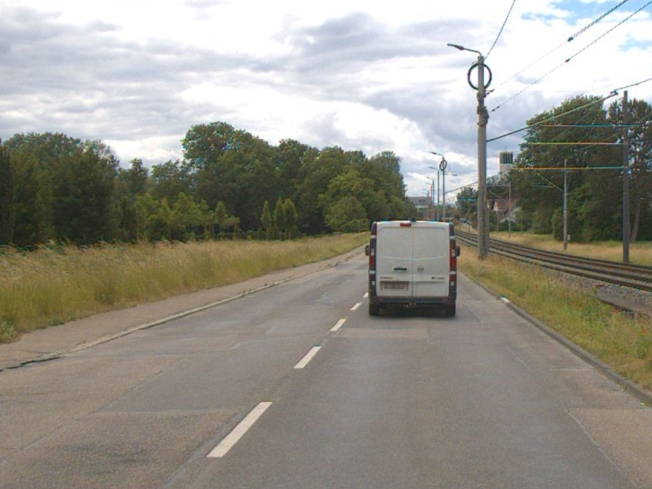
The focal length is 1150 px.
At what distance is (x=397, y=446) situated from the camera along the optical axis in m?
8.80

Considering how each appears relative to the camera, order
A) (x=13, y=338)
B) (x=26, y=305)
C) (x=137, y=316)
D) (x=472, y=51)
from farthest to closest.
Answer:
(x=472, y=51) > (x=137, y=316) > (x=26, y=305) > (x=13, y=338)

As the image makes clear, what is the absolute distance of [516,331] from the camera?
19742 millimetres

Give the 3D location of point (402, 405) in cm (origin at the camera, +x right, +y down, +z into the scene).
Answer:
(73, 146, 1098)

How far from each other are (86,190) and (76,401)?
34638mm

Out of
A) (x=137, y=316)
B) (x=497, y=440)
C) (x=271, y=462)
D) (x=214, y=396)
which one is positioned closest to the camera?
(x=271, y=462)

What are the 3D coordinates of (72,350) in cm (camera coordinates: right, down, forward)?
(-392, 157, 1837)

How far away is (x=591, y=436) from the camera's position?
9.26 m

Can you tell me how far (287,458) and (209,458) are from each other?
56 cm

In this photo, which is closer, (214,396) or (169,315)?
(214,396)

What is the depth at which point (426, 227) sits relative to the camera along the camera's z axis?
23042mm

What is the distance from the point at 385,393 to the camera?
1206 centimetres

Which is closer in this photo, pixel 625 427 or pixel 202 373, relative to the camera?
pixel 625 427

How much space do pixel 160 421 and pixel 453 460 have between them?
3.12 metres

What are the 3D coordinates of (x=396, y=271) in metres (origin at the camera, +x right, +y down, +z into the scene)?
(1.42, 0.51, 23.07)

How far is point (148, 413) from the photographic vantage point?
11076mm

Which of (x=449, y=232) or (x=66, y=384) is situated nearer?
(x=66, y=384)

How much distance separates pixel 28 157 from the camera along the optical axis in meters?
44.5

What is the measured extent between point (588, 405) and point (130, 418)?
427 centimetres

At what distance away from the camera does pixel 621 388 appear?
12.0 meters

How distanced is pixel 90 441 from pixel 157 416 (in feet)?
4.99

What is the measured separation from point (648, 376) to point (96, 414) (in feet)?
18.4

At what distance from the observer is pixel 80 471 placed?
26.4ft
